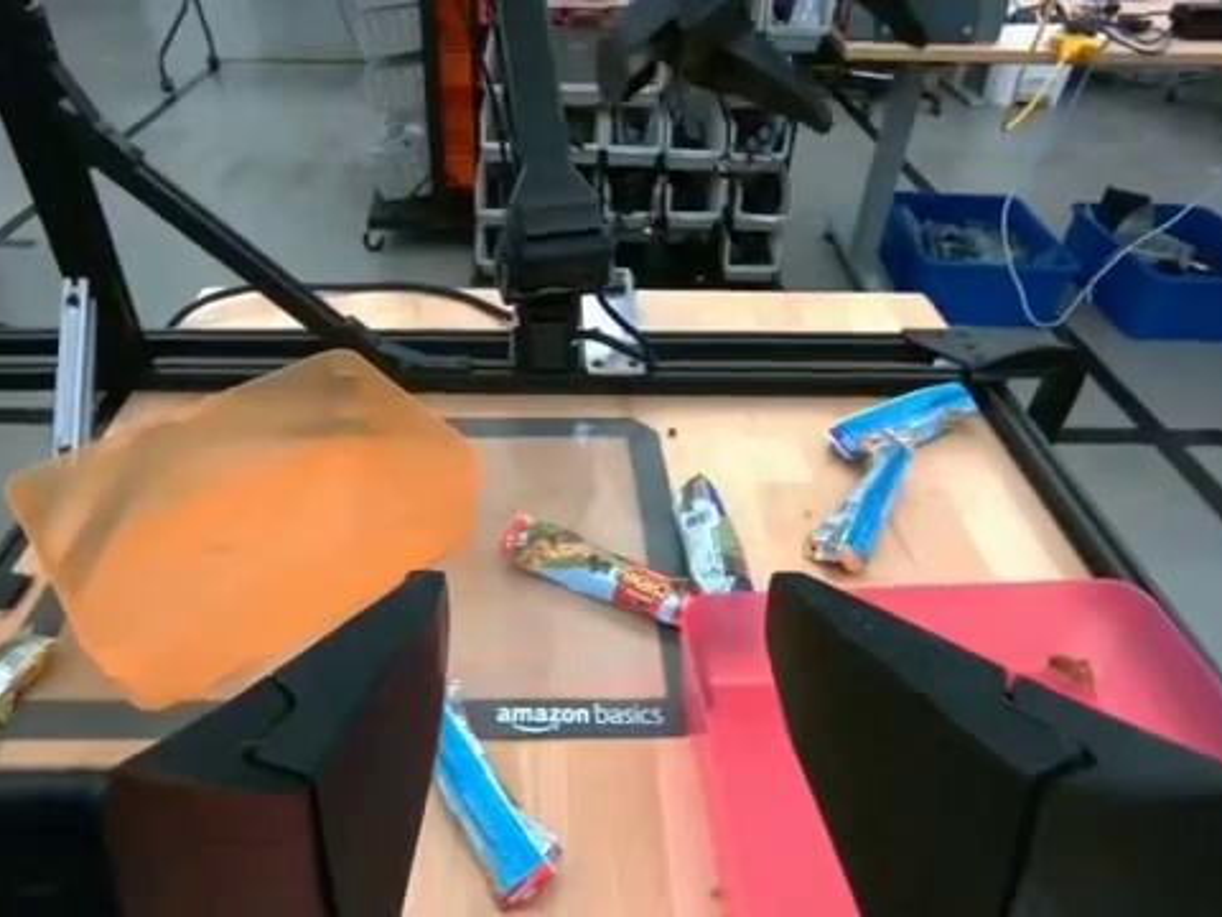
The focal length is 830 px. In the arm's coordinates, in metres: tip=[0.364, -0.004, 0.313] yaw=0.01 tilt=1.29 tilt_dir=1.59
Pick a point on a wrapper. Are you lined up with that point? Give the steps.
Wrapper: pixel (546, 548)
Where the gripper would land if lowered straight down: below the picture
Offset right in the picture ≈ -0.005 m
Offset up in the picture ≈ 0.318 m
Picture right, in the arm's axes = (cos(yaw), sin(yaw)) = (cos(0.01), sin(0.01)) = (1.000, 0.010)
Picture up, in the arm's axes = (-sin(yaw), cos(yaw)) = (-0.010, 1.000)
Move = offset right * picture right + offset up * picture up = -0.005 * (1.000, 0.010) + 0.318 * (-0.010, 1.000) = (-0.008, 0.318) m
New position = tip + move = (0.364, -0.004) + (-0.008, 0.318) = (0.356, 0.314) m
Distance to move = sqrt((-0.008)^2 + 0.318^2) = 0.318 m
Lined up (within 0.02 m)? 0.318 >= 0.02, so no
